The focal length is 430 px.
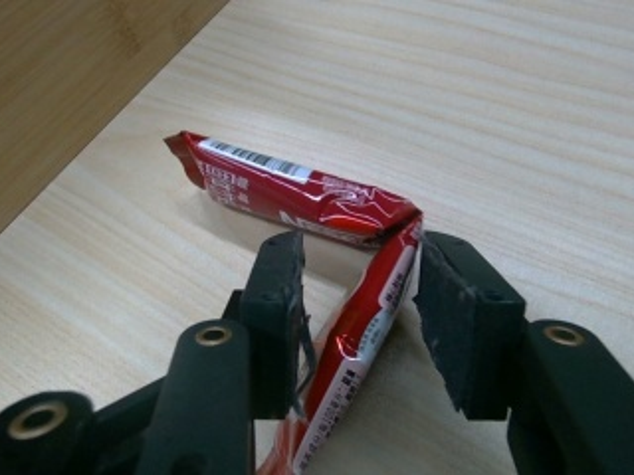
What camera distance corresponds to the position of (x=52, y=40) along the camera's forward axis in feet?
0.46

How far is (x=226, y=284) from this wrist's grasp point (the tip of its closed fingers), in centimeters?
4.3

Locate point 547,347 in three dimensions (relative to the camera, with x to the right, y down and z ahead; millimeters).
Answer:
(33, 16, 61)

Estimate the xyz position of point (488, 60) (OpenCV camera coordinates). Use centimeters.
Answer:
(6.5, -6.8, 16.2)

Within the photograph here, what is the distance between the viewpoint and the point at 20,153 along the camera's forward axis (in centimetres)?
14.6

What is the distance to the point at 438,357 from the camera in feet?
0.27

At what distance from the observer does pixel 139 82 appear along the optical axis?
0.577 feet

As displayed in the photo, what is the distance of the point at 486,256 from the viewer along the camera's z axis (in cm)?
12.4

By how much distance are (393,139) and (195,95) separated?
82 millimetres

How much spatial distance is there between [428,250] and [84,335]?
10.5 centimetres

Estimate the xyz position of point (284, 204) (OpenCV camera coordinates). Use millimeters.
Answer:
(-8, -8, 105)

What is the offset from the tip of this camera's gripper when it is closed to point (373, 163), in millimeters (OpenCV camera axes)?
(8, -32, 34)

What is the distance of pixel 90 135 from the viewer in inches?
6.54

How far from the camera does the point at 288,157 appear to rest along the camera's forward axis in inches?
5.97

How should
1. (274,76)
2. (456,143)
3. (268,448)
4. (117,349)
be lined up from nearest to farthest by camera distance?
(268,448) < (117,349) < (456,143) < (274,76)

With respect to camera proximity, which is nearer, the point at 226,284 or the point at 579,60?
the point at 226,284

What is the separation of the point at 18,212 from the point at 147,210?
0.158 feet

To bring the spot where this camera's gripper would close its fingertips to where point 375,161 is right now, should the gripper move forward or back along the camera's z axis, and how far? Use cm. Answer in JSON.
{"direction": "forward", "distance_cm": 3.4}

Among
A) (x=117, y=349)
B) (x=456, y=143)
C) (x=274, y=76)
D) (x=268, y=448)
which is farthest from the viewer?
(x=274, y=76)

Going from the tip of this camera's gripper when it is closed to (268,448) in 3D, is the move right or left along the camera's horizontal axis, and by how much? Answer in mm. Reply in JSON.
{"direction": "left", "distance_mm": 21}

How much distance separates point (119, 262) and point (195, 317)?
0.03 m

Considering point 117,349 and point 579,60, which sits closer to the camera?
point 117,349

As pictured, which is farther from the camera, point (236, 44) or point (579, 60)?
point (236, 44)

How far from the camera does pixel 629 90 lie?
0.15 m

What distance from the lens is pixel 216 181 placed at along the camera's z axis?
12.4 centimetres

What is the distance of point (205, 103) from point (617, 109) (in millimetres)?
149

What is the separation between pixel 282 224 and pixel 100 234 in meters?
0.06
